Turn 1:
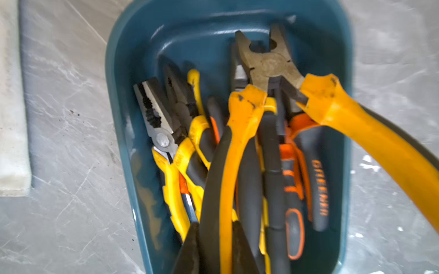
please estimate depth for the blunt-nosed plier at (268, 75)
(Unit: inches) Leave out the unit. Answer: 5
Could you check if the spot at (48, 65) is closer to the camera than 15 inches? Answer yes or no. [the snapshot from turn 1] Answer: Yes
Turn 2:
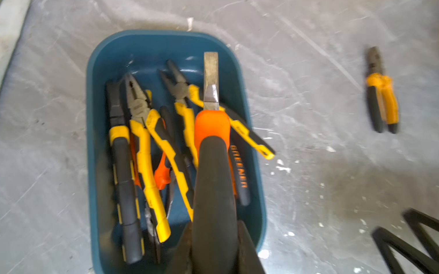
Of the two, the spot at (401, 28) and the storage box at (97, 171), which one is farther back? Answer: spot at (401, 28)
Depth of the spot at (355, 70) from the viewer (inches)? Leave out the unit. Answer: 15
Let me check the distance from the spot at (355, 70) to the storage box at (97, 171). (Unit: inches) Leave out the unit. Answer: 18
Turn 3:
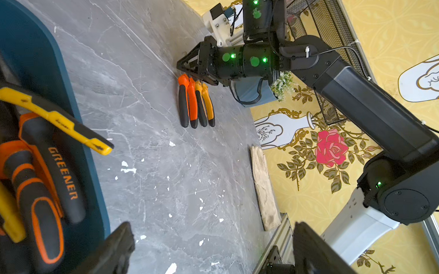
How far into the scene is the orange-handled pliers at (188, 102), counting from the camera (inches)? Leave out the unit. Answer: 16
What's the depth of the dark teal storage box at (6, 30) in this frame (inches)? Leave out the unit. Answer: 6
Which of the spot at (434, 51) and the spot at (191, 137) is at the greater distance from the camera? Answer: spot at (434, 51)
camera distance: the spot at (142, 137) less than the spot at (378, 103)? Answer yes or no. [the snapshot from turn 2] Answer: Yes
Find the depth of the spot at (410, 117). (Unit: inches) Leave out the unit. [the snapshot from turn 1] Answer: 9
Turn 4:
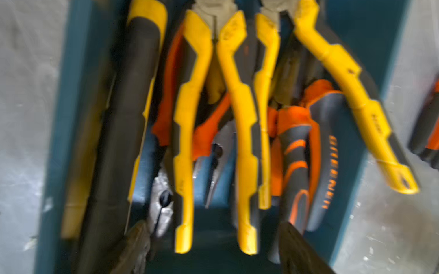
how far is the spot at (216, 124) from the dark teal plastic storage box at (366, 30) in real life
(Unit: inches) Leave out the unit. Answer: 5
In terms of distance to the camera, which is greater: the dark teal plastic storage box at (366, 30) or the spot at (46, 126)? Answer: dark teal plastic storage box at (366, 30)
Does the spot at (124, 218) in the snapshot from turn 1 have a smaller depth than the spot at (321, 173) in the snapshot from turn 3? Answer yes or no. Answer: Yes
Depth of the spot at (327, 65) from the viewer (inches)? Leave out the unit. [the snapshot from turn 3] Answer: 10
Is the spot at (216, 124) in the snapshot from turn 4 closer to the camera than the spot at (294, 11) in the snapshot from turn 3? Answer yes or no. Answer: Yes
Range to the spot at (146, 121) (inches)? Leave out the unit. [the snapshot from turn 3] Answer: 12
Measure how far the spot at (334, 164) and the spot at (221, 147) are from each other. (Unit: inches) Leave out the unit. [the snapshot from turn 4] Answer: 3
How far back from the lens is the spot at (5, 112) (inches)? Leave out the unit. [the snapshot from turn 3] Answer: 6
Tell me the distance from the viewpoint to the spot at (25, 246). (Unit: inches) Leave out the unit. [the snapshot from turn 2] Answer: 8
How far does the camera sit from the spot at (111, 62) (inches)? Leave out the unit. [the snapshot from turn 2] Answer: 8
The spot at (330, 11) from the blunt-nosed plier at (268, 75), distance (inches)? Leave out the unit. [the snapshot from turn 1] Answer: 2
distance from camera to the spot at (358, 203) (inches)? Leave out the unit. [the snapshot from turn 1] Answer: 10
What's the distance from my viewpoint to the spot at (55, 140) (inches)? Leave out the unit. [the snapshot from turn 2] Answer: 8
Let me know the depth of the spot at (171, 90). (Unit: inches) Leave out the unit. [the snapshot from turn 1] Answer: 7
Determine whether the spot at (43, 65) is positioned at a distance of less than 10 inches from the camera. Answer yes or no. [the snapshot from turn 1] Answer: Yes
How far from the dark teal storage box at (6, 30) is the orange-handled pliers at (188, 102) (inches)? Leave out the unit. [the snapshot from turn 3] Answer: 11
